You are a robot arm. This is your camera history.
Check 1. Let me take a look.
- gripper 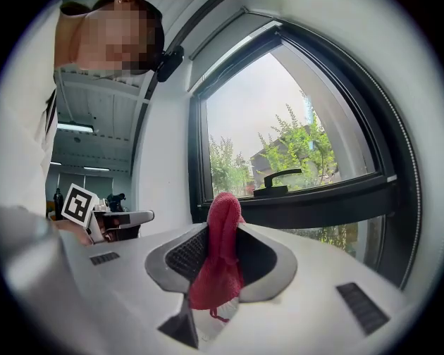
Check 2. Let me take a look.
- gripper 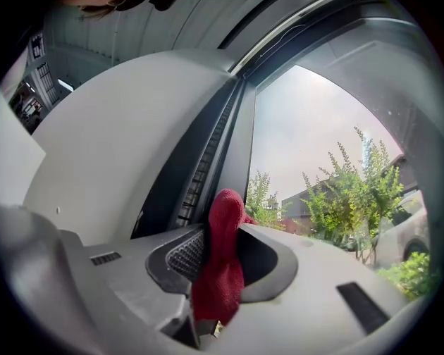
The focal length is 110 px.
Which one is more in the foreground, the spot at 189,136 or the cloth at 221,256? the cloth at 221,256
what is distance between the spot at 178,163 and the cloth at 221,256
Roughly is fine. 13 cm
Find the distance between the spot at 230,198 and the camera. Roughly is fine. 9 cm
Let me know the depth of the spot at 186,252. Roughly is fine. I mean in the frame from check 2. 6 cm
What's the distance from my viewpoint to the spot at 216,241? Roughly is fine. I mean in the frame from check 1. 10 cm
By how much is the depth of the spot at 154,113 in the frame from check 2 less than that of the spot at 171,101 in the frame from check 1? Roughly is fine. 39 cm
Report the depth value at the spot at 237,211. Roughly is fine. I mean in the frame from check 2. 9 cm
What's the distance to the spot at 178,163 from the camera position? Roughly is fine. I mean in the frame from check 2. 15 cm
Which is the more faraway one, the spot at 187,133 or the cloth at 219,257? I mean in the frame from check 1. the spot at 187,133
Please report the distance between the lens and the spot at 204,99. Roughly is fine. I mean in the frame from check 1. 69 cm
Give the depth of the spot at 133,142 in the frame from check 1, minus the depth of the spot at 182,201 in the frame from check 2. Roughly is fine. 208 cm
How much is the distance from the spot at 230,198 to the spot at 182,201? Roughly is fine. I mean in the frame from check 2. 5 cm
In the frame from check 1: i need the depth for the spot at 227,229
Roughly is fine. 10 cm
